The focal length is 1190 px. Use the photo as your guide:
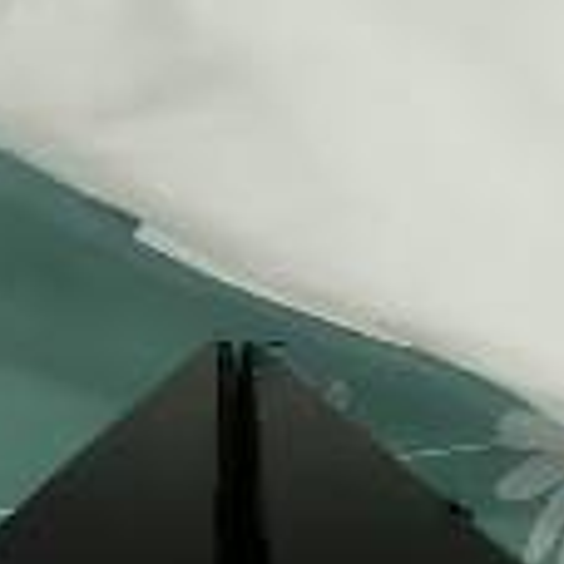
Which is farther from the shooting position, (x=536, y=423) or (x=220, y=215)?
(x=536, y=423)

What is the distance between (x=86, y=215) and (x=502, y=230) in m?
0.119

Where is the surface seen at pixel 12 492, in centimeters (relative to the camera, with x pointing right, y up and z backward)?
(-7.0, -5.4, -31.1)

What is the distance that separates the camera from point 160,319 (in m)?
0.331

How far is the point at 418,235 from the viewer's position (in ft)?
1.076

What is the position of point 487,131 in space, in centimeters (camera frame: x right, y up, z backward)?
(5.9, 4.3, -33.9)

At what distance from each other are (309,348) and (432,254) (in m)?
0.053

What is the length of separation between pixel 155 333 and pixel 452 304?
0.084 metres

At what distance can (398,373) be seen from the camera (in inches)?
15.04

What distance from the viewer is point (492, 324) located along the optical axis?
1.132 ft

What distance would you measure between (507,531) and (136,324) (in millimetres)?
164

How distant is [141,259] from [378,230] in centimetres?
6.5

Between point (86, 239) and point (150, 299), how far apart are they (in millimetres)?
26

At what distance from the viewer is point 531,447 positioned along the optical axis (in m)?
0.418

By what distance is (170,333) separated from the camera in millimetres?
333

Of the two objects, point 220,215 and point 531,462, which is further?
point 531,462

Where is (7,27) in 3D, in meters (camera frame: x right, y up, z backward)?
(-0.061, 0.057, -0.261)

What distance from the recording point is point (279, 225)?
0.305 metres

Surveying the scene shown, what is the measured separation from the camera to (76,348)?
12.50 inches

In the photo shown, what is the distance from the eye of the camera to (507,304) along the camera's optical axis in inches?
13.66
